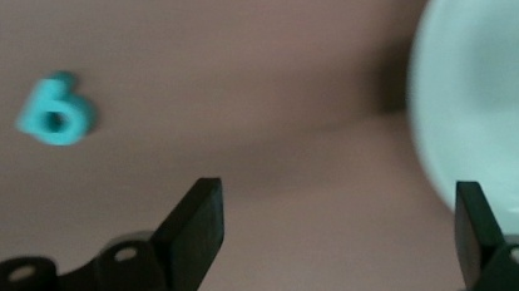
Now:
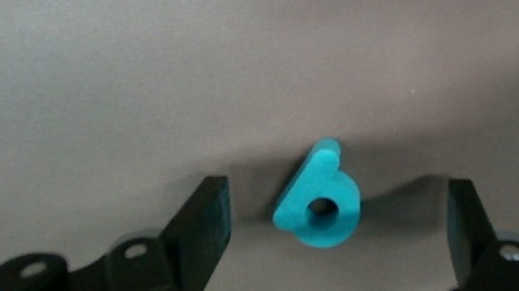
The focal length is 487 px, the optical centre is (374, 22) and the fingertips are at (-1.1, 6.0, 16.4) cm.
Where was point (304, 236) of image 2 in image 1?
[39, 136]
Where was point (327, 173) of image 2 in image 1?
[51, 95]
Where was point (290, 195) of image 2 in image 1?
[25, 109]
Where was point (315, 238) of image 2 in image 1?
[49, 138]
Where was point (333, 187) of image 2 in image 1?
[60, 104]
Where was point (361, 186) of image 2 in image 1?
[94, 101]
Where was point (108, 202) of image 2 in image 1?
out of view
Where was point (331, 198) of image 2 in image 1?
[59, 112]
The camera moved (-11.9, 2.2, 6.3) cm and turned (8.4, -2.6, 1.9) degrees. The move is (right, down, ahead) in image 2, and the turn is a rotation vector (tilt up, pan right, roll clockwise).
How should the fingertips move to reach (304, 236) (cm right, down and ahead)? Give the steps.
In image 1: (39, 136)
Lens distortion: small
Without the rotation = (39, 136) rotated by (-8.4, 2.6, -1.9) degrees = (61, 221)
Shift in x = 61 - 304 = -243 px
Pixels from centre = 61 - 374 = -313 px
Depth = (focal length * move right - pixels from centre * move ahead) / shift = (487 * (-11.9) - (-313) * 6.3) / (-243) = (-5795.3 - (-1971.9)) / (-243) = -3823.4 / (-243) = 15.7 cm
Right of the camera = (x - centre x) * depth / focal length = (304 - 374) * 15.7 / 487 = -2.3 cm
Down from the camera = (y - centre y) * depth / focal length = (236 - 22) * 15.7 / 487 = 6.9 cm
Offset = (right, down, depth) - fingertips = (-2.3, 6.9, 15.7) - (-1.1, 6.0, 16.4) = (-1.2, 0.9, -0.7) cm
Would closing now pinch that exact spot? yes
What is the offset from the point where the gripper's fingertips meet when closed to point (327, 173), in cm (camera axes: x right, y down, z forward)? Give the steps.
In image 1: (51, 95)
Lens distortion: small
Without the rotation = (51, 95) rotated by (-8.4, 2.6, -1.9) degrees = (75, 177)
Shift in x = 75 - 327 = -252 px
Pixels from centre = 75 - 374 = -299 px
Depth = (focal length * move right - pixels from centre * move ahead) / shift = (487 * (-11.9) - (-299) * 6.3) / (-252) = (-5795.3 - (-1883.7)) / (-252) = -3911.6 / (-252) = 15.5 cm
Right of the camera = (x - centre x) * depth / focal length = (327 - 374) * 15.5 / 487 = -1.5 cm
Down from the camera = (y - centre y) * depth / focal length = (173 - 22) * 15.5 / 487 = 4.8 cm
Offset = (right, down, depth) - fingertips = (-1.5, 4.8, 15.5) - (-1.1, 6.0, 16.4) = (-0.4, -1.2, -0.9) cm
Would closing now pinch that exact spot? maybe
